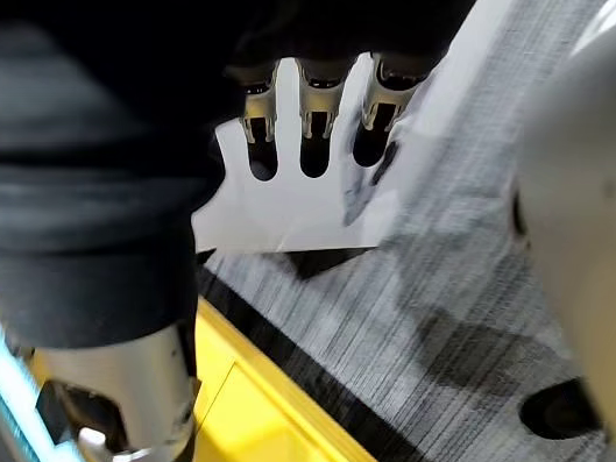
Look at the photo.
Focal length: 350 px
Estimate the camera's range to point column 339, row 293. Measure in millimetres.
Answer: 640 mm.
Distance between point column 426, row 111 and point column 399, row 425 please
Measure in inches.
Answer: About 19.8 in, straight-line.
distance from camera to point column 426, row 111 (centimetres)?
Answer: Around 50.4 cm.
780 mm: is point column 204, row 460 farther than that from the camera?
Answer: Nope
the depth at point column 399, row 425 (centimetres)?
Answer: Looks like 59.2 cm.
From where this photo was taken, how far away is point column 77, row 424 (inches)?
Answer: It's about 2.6 in away.
